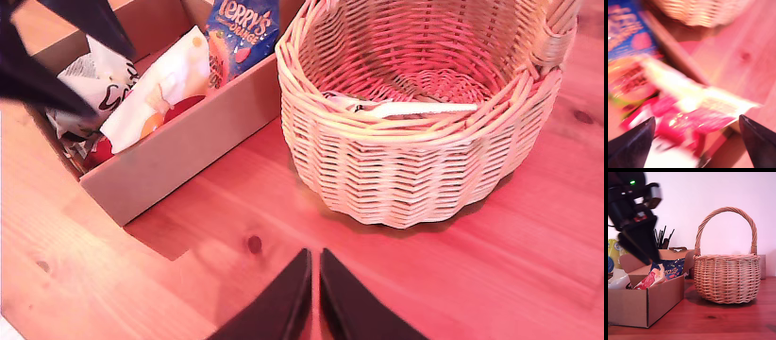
Measured from the camera, is the spot at (717, 72) farther than the spot at (756, 152)?
A: No
B: Yes
B
Measured from the camera, is the red bag at (682, 115) farther than the spot at (713, 30)?
A: No
B: Yes
A
Measured from the camera, is the spot at (726, 28) farther than the spot at (730, 150)?
A: No
B: Yes
B
does the spot at (759, 7) sit further than 6 inches away from the lens
A: Yes
B: No
A
